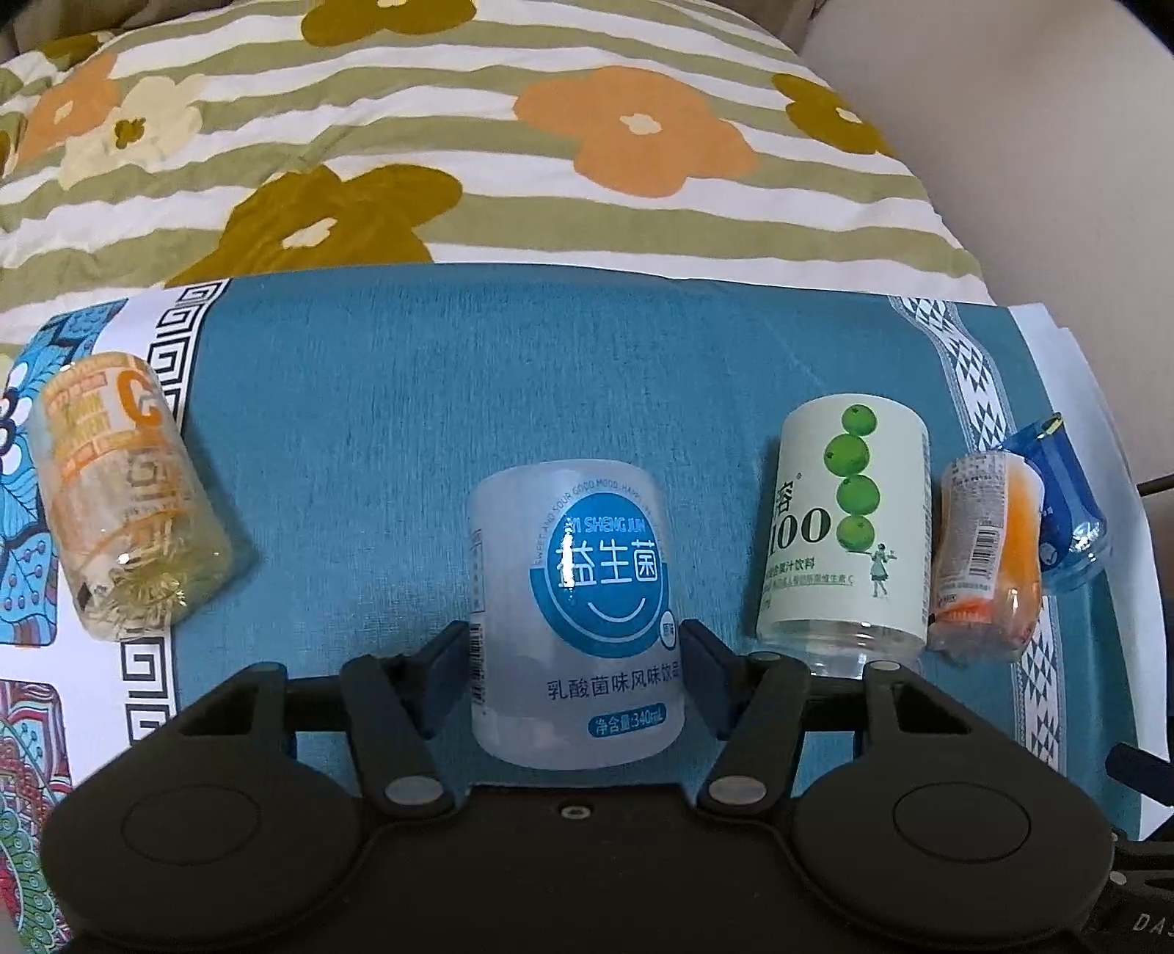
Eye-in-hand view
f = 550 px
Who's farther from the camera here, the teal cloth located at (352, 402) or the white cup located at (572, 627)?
teal cloth
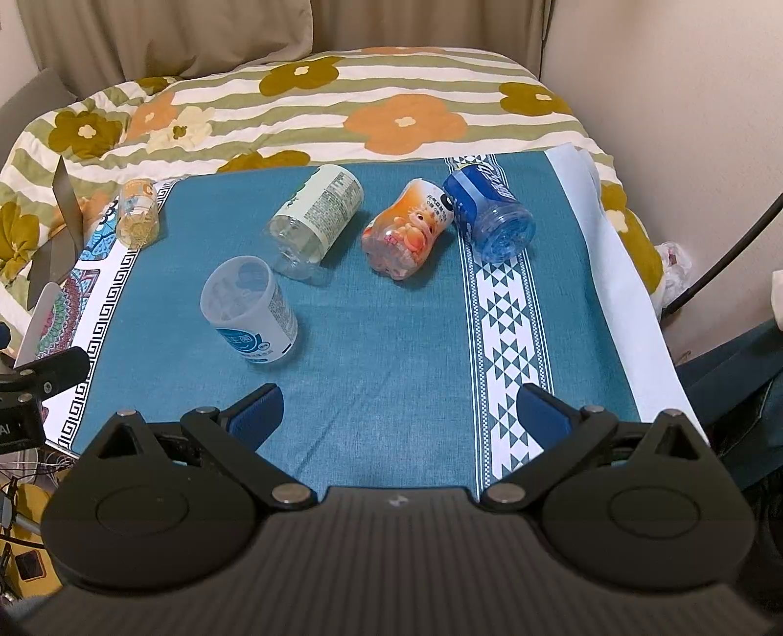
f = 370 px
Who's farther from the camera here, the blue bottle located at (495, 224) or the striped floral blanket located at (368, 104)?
striped floral blanket
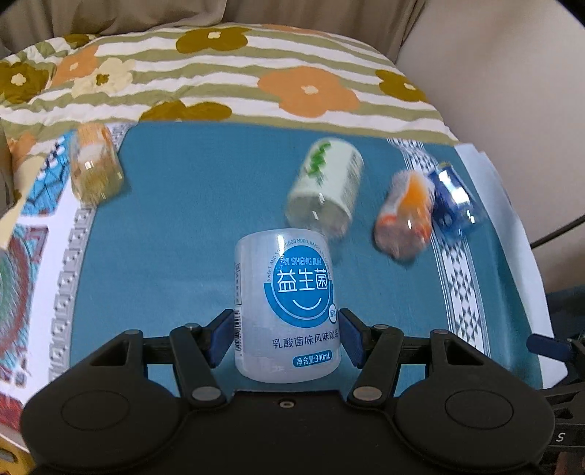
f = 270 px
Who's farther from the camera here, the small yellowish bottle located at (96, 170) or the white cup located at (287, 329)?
small yellowish bottle
